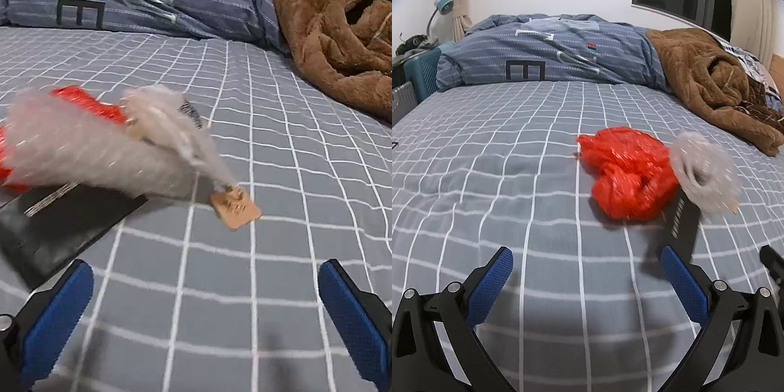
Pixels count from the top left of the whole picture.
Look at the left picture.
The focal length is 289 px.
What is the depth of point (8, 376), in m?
0.044
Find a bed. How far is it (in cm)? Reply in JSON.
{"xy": [295, 278], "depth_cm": 19.4}
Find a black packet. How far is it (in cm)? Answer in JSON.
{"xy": [61, 231], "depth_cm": 18.1}
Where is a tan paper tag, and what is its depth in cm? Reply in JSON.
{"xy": [236, 207], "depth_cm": 23.4}
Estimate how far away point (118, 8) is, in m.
0.619
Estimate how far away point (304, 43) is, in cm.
54.6
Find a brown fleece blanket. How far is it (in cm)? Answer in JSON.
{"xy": [374, 39], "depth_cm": 49.0}
